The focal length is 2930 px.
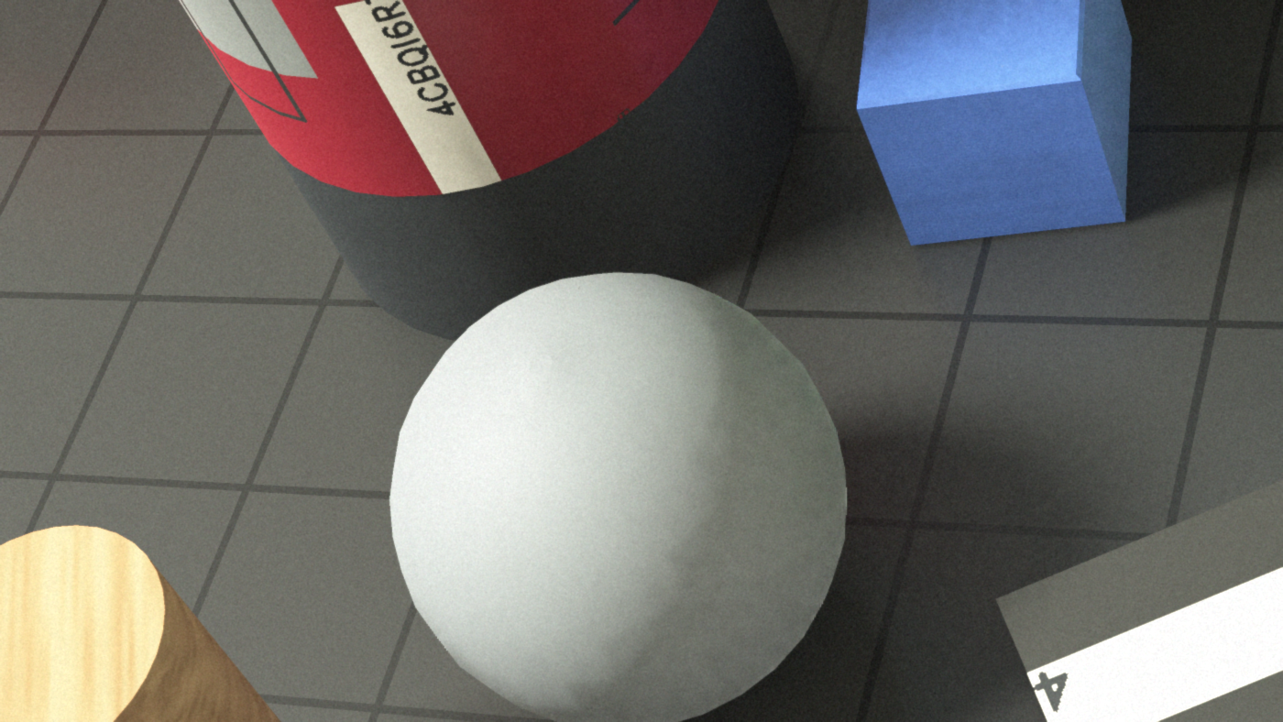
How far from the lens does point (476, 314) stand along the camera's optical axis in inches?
19.56

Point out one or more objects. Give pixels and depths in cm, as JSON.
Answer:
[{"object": "ball", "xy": [619, 500], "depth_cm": 39.6}]

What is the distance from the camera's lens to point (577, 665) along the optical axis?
1.329 feet

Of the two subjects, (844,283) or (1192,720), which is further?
(844,283)

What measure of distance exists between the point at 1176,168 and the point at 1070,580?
0.09 m

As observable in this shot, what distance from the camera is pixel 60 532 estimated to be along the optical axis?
0.41 m

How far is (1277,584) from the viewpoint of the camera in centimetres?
40.4

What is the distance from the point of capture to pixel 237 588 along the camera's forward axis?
488mm

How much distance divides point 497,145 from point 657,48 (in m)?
0.03

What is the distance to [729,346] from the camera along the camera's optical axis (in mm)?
410

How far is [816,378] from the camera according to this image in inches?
18.71

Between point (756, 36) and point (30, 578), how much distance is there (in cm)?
16.0

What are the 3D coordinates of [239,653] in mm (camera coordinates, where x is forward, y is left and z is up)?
(480, 66, -48)

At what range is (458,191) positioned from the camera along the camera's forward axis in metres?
0.47

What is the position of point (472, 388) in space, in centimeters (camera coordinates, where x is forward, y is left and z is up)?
(40.9, 2.4, -0.4)

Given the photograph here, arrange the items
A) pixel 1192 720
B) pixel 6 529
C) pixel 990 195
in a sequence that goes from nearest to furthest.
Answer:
pixel 1192 720, pixel 990 195, pixel 6 529

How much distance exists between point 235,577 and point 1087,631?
0.15m

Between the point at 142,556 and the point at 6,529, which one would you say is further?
the point at 6,529
